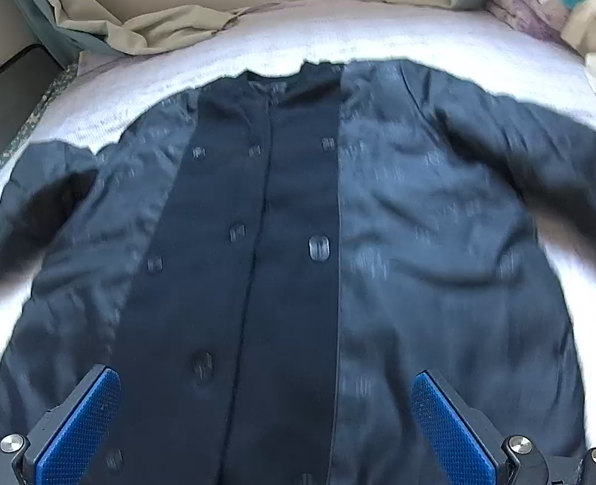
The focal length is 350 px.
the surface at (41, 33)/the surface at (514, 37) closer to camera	surface at (514, 37)
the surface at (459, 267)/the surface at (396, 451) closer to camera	surface at (396, 451)
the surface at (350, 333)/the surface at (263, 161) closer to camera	surface at (350, 333)
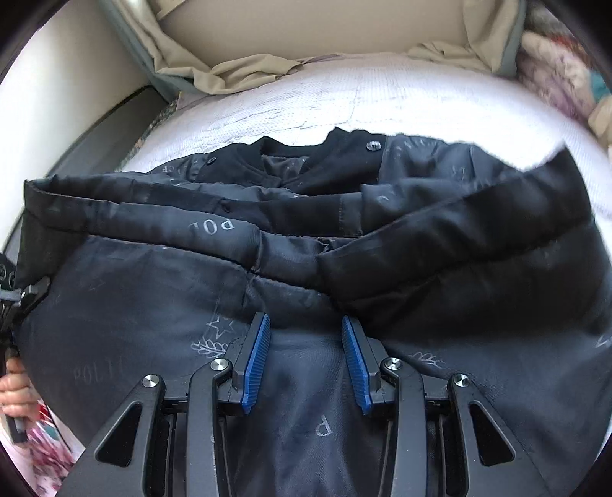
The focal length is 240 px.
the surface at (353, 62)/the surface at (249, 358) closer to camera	surface at (249, 358)
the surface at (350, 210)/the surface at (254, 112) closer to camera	surface at (350, 210)
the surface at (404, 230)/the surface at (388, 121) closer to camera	surface at (404, 230)
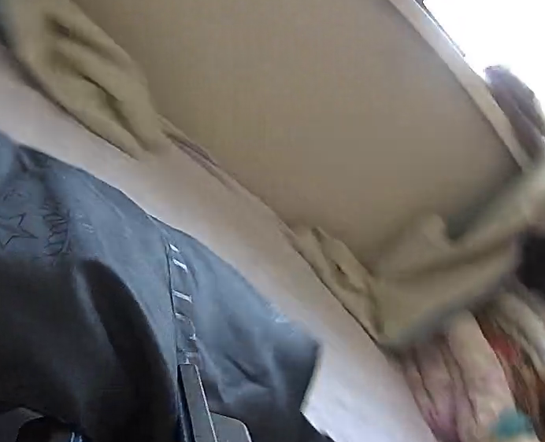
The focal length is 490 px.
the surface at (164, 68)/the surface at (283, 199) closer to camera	surface at (164, 68)
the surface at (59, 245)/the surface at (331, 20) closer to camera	surface at (59, 245)
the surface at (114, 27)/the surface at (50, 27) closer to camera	surface at (50, 27)
